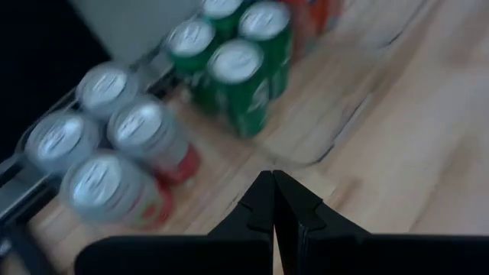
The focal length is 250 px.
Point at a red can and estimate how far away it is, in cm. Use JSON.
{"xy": [145, 133], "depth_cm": 23.8}
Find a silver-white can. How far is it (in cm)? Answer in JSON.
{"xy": [65, 137], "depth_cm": 24.2}
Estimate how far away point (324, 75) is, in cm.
39.7
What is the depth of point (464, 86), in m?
0.363
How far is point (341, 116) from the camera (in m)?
0.362
